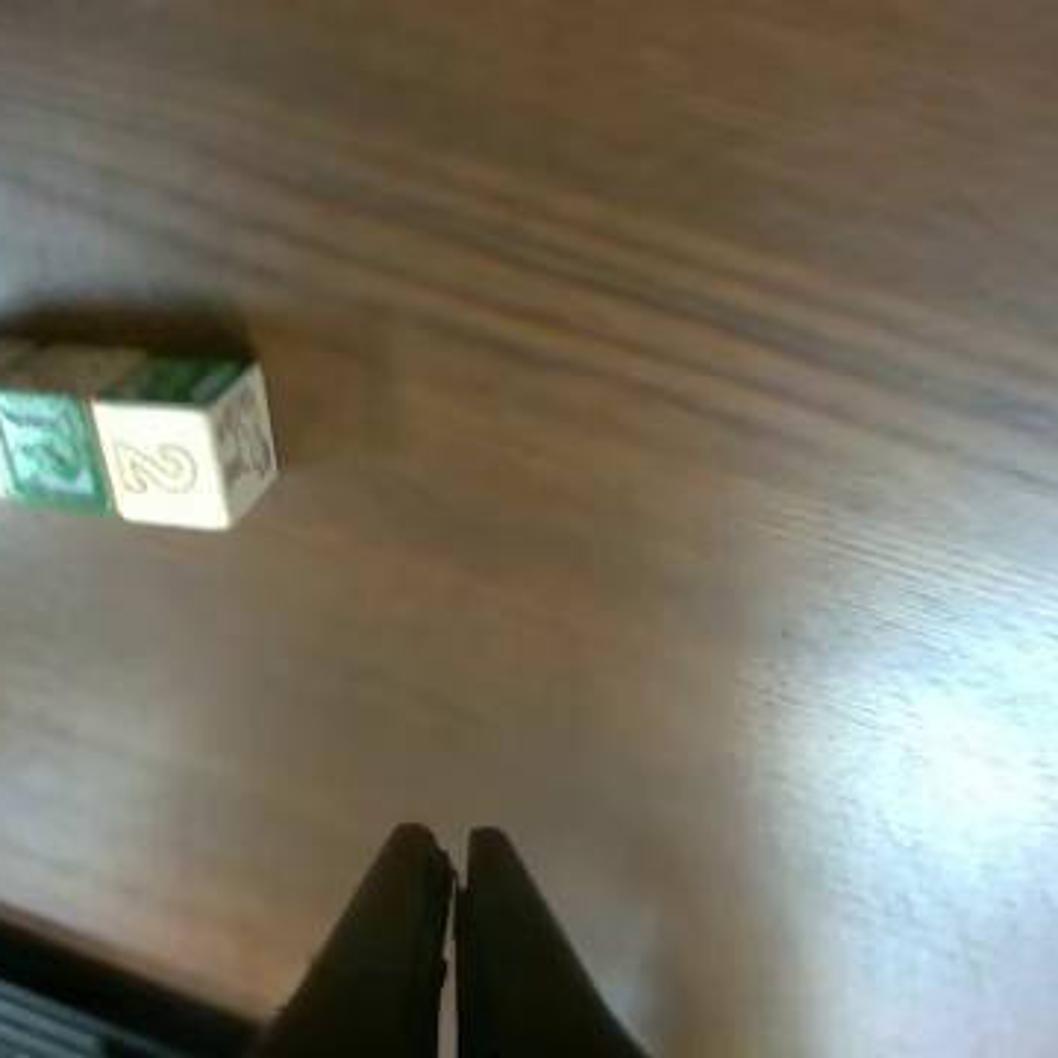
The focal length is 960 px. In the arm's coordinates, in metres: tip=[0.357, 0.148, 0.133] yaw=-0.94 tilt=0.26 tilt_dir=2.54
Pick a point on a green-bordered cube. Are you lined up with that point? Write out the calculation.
Green-bordered cube: pixel (30, 398)
Spot straight below the gripper: (602, 385)
Offset right in the picture ≈ -0.127 m
Offset up in the picture ≈ -0.005 m
Picture right, in the arm's axes = (cos(yaw), sin(yaw)) = (cos(-0.94), sin(-0.94)) = (0.590, -0.808)
Picture up, in the arm's axes = (-sin(yaw), cos(yaw)) = (0.808, 0.590)
Move = offset right * picture right + offset up * picture up = -0.127 * (0.590, -0.808) + (-0.005) * (0.808, 0.590) = (-0.079, 0.100) m
Target = tip + move = (0.357, 0.148) + (-0.079, 0.100) = (0.278, 0.248) m
Length of the move = sqrt((-0.079)^2 + 0.100^2) = 0.127 m
Lined up (within 0.02 m)? 0.127 >= 0.02, so no
